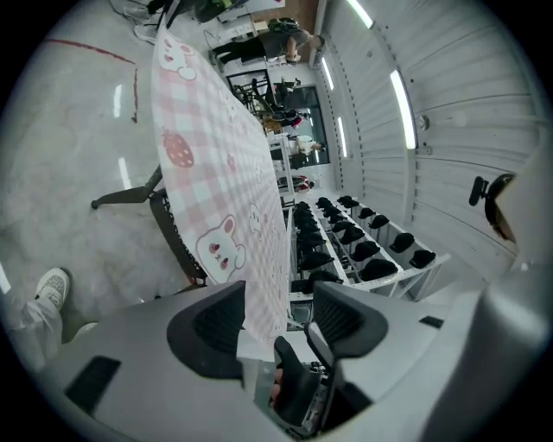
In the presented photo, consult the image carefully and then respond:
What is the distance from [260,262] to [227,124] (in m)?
0.294

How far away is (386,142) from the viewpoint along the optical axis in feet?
6.824

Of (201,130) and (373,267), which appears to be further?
(373,267)

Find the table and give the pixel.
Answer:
(128, 198)

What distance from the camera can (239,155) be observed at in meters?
0.255

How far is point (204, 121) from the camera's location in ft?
0.449

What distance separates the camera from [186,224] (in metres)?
0.105

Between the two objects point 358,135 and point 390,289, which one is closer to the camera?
point 390,289

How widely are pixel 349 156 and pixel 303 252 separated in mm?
4124

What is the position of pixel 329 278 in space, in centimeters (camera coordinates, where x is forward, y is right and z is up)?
(73.9, 31.8, -37.3)

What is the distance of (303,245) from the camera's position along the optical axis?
48.32 inches

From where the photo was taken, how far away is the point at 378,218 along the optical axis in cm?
128.1

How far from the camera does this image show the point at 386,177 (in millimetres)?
2403

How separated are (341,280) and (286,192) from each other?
4.555 feet

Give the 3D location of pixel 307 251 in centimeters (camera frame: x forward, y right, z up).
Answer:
(120.4, 27.3, -31.5)

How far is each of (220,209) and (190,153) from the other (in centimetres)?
7.8

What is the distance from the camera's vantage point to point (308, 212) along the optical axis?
1898 millimetres

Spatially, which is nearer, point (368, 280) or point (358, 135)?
point (368, 280)
